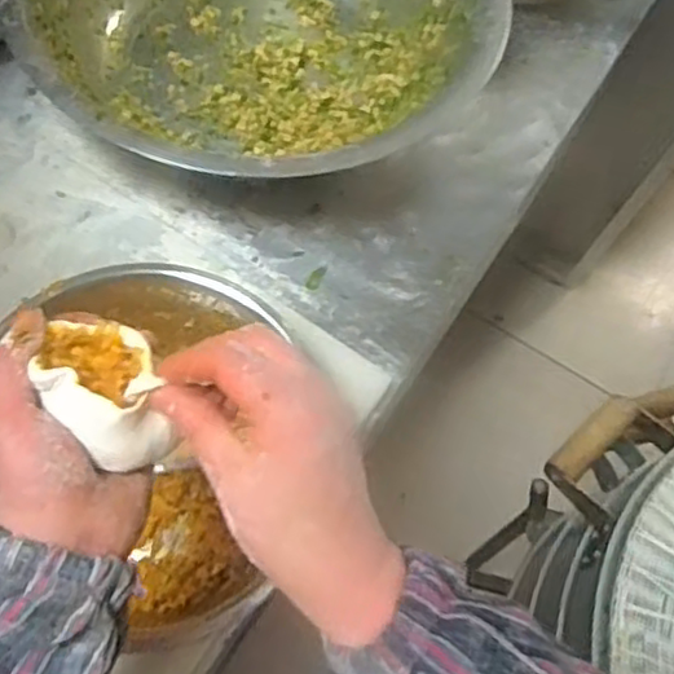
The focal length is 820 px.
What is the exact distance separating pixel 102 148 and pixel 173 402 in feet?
1.73

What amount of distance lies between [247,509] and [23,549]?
91 mm

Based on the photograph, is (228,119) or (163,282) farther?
(228,119)

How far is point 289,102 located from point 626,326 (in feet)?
3.57

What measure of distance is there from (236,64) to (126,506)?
0.64m

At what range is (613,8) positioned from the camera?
3.294ft

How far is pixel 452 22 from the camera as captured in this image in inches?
32.39

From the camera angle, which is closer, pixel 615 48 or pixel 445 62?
pixel 445 62

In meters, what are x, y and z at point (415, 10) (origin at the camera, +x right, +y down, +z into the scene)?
(0.085, -0.366, 0.892)

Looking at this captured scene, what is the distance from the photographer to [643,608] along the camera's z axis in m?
0.77

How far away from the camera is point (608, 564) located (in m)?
0.78

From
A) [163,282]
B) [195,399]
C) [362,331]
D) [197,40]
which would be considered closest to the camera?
[195,399]

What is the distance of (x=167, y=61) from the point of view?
0.87 meters

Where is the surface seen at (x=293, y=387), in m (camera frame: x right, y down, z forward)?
(-0.020, 0.019, 0.341)

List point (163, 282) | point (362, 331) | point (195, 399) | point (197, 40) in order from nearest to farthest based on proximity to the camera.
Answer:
point (195, 399)
point (163, 282)
point (362, 331)
point (197, 40)

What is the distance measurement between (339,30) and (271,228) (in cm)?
28.2

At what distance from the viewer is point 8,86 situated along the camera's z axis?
2.706 feet

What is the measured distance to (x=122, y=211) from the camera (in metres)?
0.76

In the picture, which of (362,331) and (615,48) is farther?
(615,48)

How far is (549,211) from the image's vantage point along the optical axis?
5.087 ft

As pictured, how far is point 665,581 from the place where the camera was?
0.78 m

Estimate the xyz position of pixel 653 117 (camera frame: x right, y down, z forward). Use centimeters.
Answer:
(48.4, -34.9, 130.9)

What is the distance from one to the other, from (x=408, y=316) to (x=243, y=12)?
0.42 m
